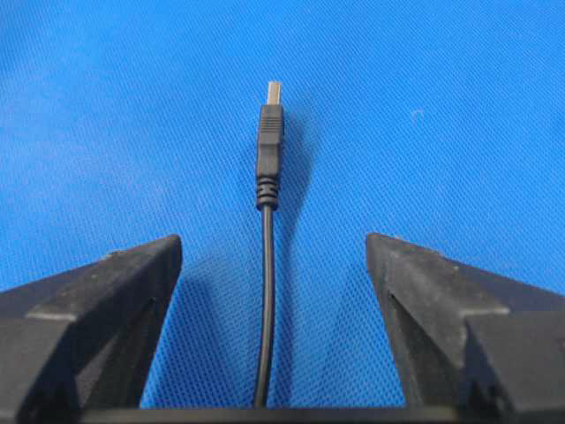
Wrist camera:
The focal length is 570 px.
1. Which of the point at 207,329 or the point at 230,33 is the shorter distance from the camera? Return JSON.
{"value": "point at 207,329"}
2. How far into the scene is the point at 543,124, counting from the camera in centimeters? Return JSON.
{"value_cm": 20}
3. Work out whether the point at 398,130 or the point at 413,342 is the more distant one. Return JSON.
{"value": "point at 398,130"}
4. Depth to the point at 65,173, please. Answer in centimeters. Return JSON.
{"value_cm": 20}
5. From this vantage point, how far off is the point at 438,148 in centimeters? Return JSON.
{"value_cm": 19}
6. Report the point-to-point distance between the point at 413,342 and the point at 438,148. Answer in centimeters. Return JSON.
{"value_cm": 9}
